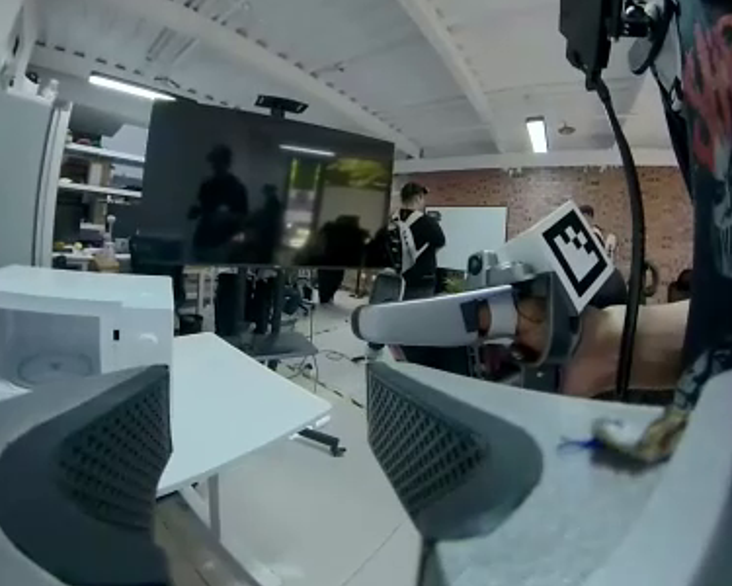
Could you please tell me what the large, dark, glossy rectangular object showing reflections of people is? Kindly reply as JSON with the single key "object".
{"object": "television screen"}
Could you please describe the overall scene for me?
This looks like a workshop or lab with a pale floor, a white ceiling with strip lights and a brick wall at the back. Two dark gripper fingers with textured pads frame the bottom of the view, and an arm wearing a device with a black-and-white square marker reaches in from the right. Further back there are shelves, a whiteboard and a person standing in dark clothing.
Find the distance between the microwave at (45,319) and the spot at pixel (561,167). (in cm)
530 centimetres
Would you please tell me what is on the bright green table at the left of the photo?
The table at the left is actually white rather than green, and a white microwave is at its far left.
